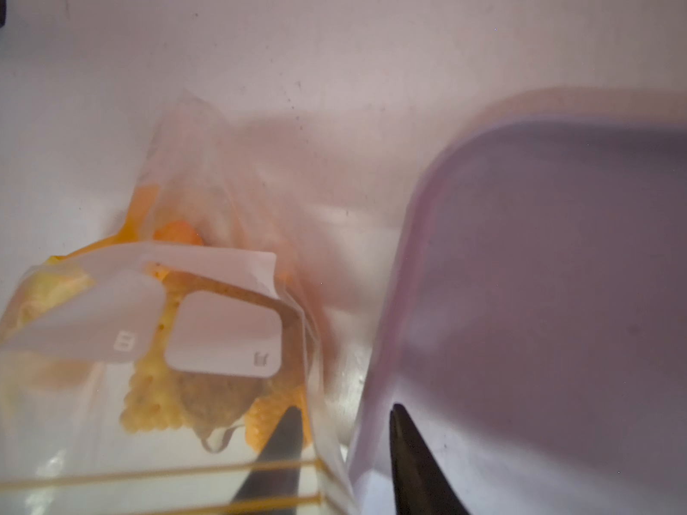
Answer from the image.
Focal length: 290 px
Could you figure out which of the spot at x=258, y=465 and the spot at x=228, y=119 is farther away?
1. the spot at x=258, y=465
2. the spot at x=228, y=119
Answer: 2
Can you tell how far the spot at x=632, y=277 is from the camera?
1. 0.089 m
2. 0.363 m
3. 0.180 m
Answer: 1
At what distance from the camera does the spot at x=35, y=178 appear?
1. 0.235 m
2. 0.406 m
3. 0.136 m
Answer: 1
